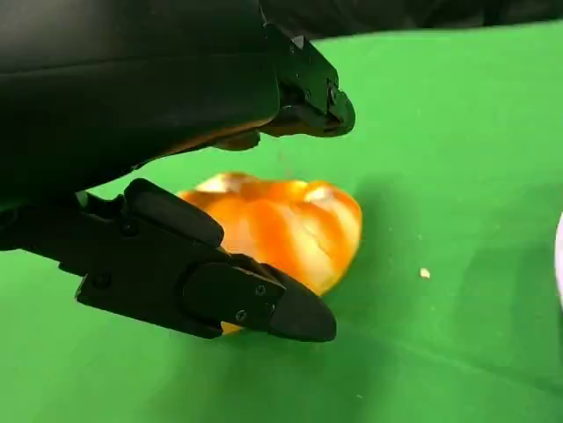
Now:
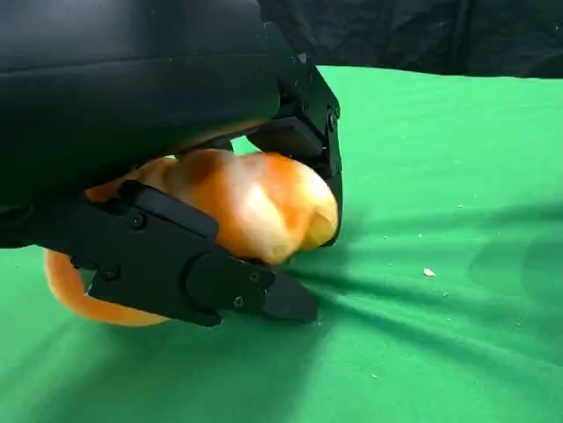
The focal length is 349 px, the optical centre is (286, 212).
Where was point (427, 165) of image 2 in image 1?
[443, 164]
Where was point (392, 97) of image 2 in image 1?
[416, 74]
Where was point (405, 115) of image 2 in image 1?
[428, 97]
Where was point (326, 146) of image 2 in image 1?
moved
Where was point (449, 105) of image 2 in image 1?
[478, 77]
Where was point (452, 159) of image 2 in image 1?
[472, 154]
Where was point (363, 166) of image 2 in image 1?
[377, 172]
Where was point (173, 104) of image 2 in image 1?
on the gripper
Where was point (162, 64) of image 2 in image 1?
on the gripper
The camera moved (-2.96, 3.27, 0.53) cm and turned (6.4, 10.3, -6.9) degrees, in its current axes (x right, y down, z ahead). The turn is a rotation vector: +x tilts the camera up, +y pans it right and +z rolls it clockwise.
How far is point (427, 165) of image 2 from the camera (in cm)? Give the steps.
Same point in image 1: (443, 164)
Lens distortion: small
Corrected for the turn = (443, 164) rotated by (-6.4, -10.3, 6.9) degrees = (374, 219)
Disparity in y = 219 - 165 = 54 px
Pixels from centre = 219 - 212 = 7 px
Depth = (focal length * move down - pixels from centre * move ahead) / disparity = (349 * 3.27 - 7 * 0.53) / 54 = (1141.23 - 3.71) / 54 = 1137.52 / 54 = 21.1 cm
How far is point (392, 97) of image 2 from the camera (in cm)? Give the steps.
Same point in image 1: (416, 74)
Lens distortion: small
Corrected for the turn = (416, 74) rotated by (-6.4, -10.3, 6.9) degrees = (357, 134)
Disparity in y = 134 - 97 = 37 px
Pixels from centre = 134 - 212 = -78 px
Depth = (focal length * move down - pixels from centre * move ahead) / disparity = (349 * 3.27 - (-78) * 0.53) / 37 = (1141.23 - (-41.34)) / 37 = 1182.57 / 37 = 32.0 cm
